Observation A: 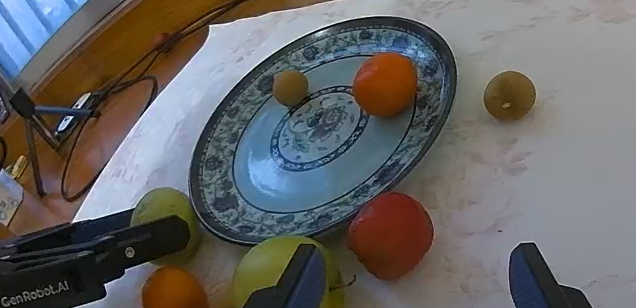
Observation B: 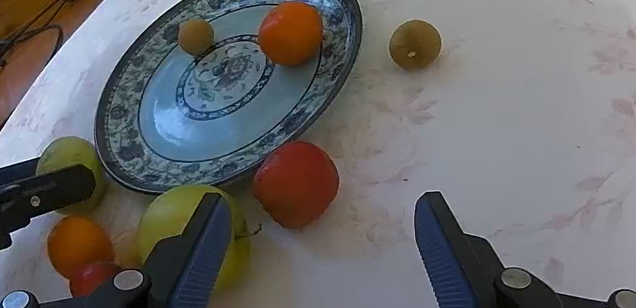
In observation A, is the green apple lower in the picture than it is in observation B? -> yes
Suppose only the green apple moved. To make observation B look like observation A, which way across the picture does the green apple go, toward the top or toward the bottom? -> toward the bottom
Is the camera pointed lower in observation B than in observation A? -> yes
